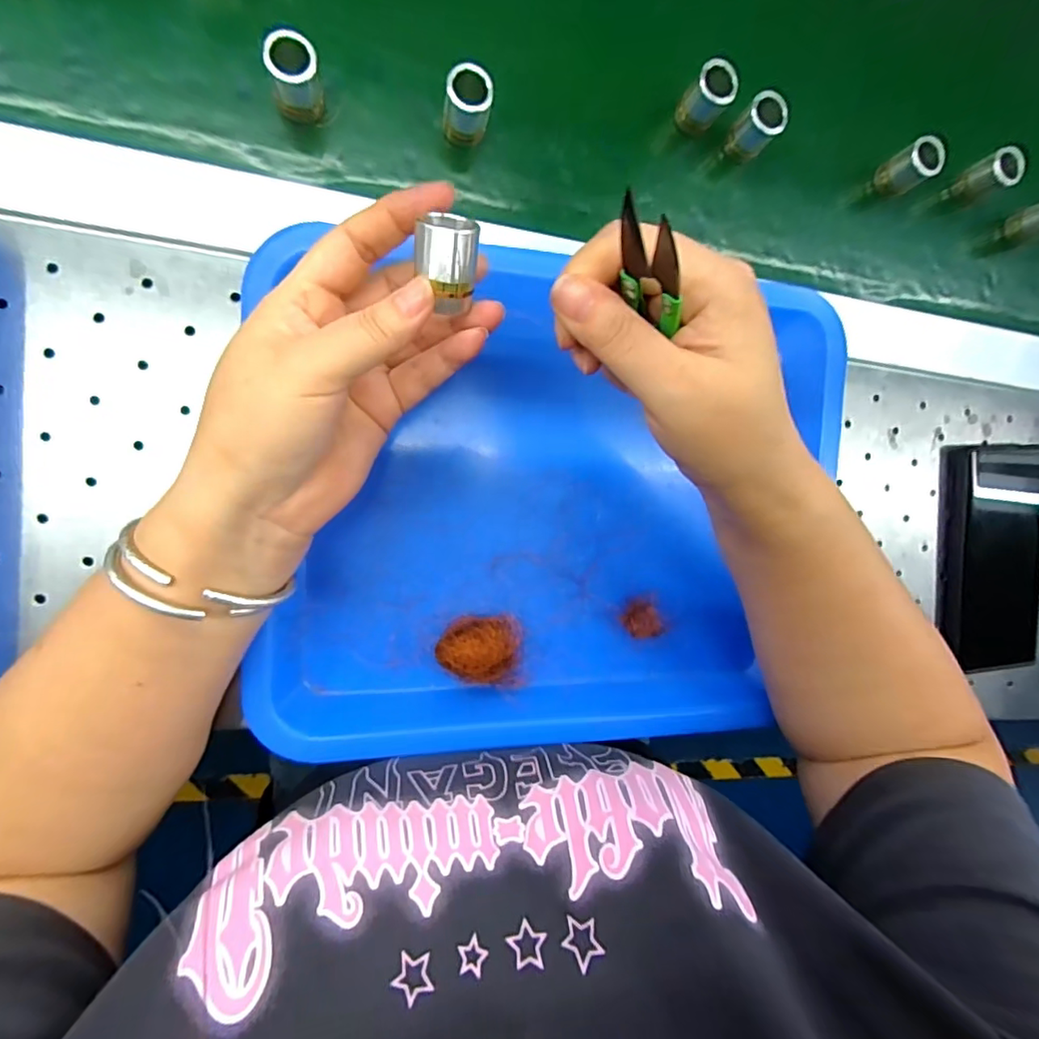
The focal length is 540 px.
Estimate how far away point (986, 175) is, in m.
0.352
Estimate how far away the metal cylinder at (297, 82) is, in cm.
26.0
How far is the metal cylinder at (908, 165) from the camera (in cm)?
34.7
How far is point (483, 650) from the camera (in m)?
0.287
